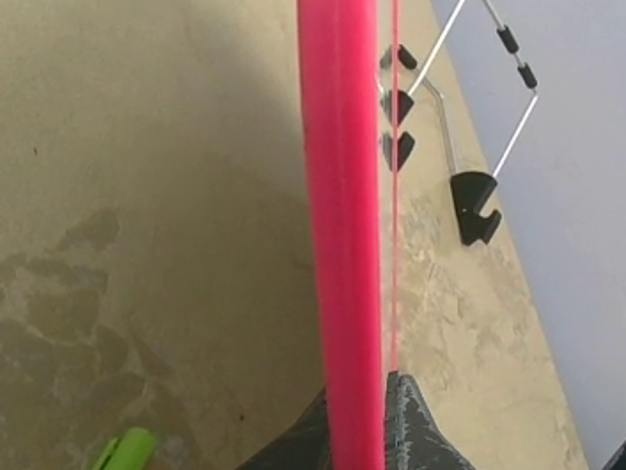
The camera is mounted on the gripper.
(1) For the log: distance between the spot at column 454, row 172 and the spot at column 6, row 98 in cm? No need to be exact.
Solution: around 45 cm
(2) For the log: distance between the spot at column 261, row 426 and the spot at column 174, row 242 in cm? No need to be exact.
Solution: around 9 cm
(3) For the log: distance between the spot at column 142, row 465 and the spot at column 430, row 148 in cm? No need to be exact.
Solution: around 44 cm
(4) Which sits closer to the camera, the spot at column 430, row 148 or the spot at column 142, row 465, in this frame?
Solution: the spot at column 142, row 465
(5) quick q: the spot at column 470, row 387 farther from cam than the spot at column 261, row 426? True or false?
Solution: true
(6) Camera-to-spot at column 174, row 242 range in cm? No need to be exact.
Solution: around 32 cm
(7) Check whether the spot at column 6, row 98 lies at a greater depth than the spot at column 454, row 172. True or false?
Solution: false
